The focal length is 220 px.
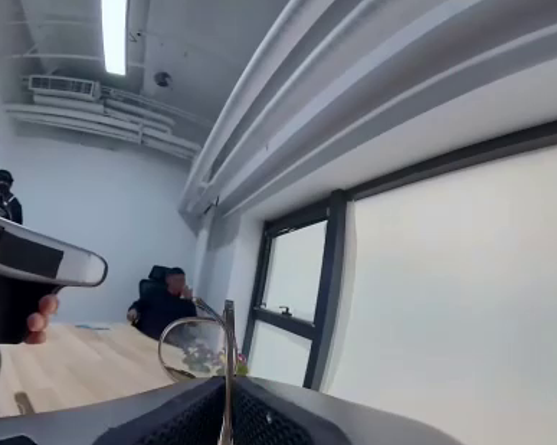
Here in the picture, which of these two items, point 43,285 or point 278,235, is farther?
point 278,235

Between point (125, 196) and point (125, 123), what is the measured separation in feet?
2.999

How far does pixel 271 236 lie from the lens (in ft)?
6.778

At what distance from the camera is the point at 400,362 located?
0.812 meters

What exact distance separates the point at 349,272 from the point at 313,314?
368 mm

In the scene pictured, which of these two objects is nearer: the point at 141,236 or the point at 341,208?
the point at 341,208

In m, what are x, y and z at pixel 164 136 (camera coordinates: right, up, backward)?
(-1.324, 1.118, -2.421)

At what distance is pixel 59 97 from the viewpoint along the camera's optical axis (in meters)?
1.685

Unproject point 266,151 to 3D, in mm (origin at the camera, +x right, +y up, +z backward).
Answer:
(-67, 472, -1476)

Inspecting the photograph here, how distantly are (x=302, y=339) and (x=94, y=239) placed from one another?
8.336 feet

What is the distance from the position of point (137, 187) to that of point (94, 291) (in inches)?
56.34

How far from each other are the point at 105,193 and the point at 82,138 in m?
0.924

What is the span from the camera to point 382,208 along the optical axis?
121.7 centimetres

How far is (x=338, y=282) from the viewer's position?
1235 mm

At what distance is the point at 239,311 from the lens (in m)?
1.816

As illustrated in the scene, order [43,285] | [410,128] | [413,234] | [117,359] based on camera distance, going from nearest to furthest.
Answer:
[43,285] < [117,359] < [410,128] < [413,234]

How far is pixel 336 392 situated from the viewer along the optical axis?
3.214 feet

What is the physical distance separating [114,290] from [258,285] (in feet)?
5.744

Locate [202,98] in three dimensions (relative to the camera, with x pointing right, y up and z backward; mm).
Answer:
(-853, 1555, -2480)

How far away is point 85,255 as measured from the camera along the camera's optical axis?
4.44 inches

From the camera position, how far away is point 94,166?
2219mm

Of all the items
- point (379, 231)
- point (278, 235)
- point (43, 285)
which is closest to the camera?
point (43, 285)

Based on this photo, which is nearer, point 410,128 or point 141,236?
point 410,128
